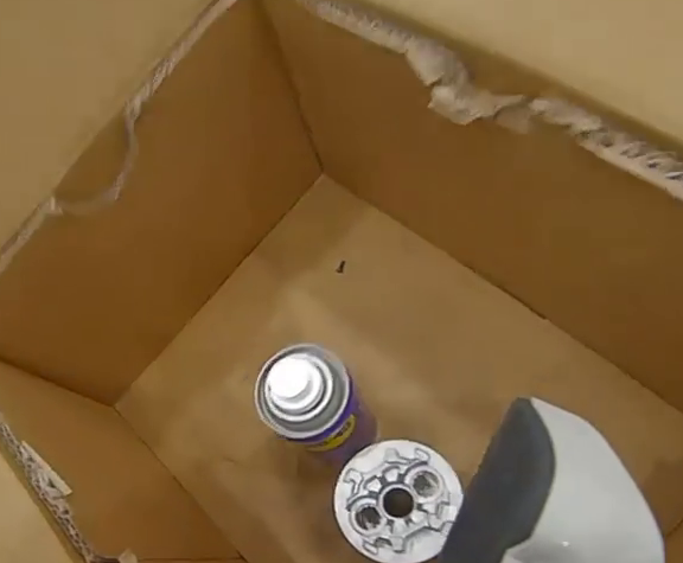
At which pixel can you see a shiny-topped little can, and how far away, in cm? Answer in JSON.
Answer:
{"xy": [302, 394], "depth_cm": 26.8}

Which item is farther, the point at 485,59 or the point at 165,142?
the point at 165,142

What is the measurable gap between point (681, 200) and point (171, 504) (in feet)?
0.90

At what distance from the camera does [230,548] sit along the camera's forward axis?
0.31 m

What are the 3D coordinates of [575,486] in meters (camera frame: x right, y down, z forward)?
(0.033, 0.030, 0.084)

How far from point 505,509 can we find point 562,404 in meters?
0.25

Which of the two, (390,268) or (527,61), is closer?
(527,61)

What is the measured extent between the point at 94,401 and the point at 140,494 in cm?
10.0

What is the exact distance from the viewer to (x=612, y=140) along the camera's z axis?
0.21 m

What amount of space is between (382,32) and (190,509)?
26.6cm

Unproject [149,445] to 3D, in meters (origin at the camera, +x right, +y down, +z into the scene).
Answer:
(-0.127, 0.110, 0.356)

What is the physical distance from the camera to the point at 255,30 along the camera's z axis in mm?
310

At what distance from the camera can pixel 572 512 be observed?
81mm

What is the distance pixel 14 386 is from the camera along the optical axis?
0.28 metres

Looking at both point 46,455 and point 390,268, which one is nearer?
point 46,455

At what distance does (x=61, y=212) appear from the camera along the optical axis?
0.28 m

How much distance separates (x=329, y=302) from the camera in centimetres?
37.1

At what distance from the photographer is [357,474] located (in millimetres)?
289
